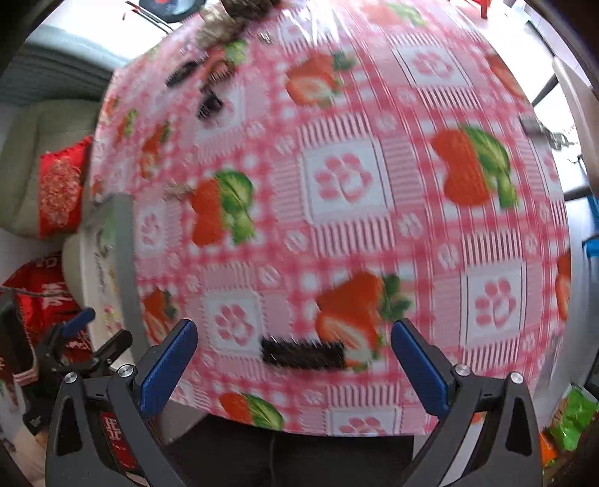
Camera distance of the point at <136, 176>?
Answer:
29.0 centimetres
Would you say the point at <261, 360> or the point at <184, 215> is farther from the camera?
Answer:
the point at <184, 215>
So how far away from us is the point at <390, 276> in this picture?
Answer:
17.2 centimetres
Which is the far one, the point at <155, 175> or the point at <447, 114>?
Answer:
the point at <155, 175>
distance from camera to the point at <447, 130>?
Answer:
14.9 centimetres
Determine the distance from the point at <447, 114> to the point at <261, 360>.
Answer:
30.1 centimetres
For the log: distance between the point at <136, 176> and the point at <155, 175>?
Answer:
6.2 centimetres
